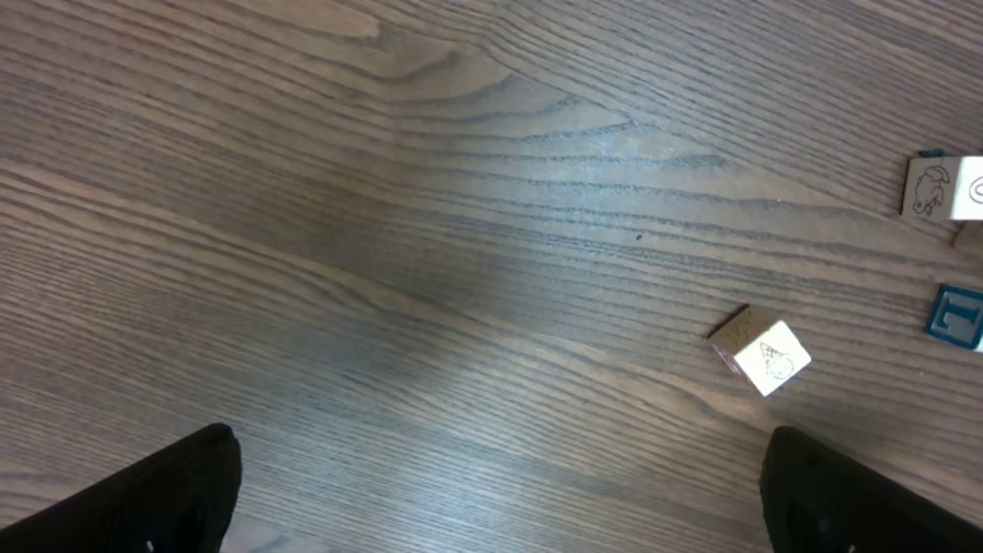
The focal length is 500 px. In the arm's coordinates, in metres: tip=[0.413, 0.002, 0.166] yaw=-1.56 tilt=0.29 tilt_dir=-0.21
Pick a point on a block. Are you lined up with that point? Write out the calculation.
Block: pixel (759, 347)
Going straight down, the gripper lands at: (470, 285)
Gap right in the picture ≈ 0.144 m
Gap up in the picture ≈ -0.026 m
Picture right, in the arm's axes = (cos(yaw), sin(yaw)) = (cos(-1.56), sin(-1.56)) = (0.011, -1.000)
Picture up, in the arm's axes = (-sin(yaw), cos(yaw)) = (1.000, 0.011)
Move = gap right · picture right + gap up · picture up = 0.144 · (0.011, -1.000) + (-0.026) · (1.000, 0.011) = (-0.024, -0.144) m
Goal = tip + move = (0.413, 0.002) + (-0.024, -0.144) = (0.389, -0.142) m
Length of the move = √((-0.024)² + (-0.144)²) = 0.146 m
Lined up (within 0.02 m)? 0.146 ≥ 0.02, so no
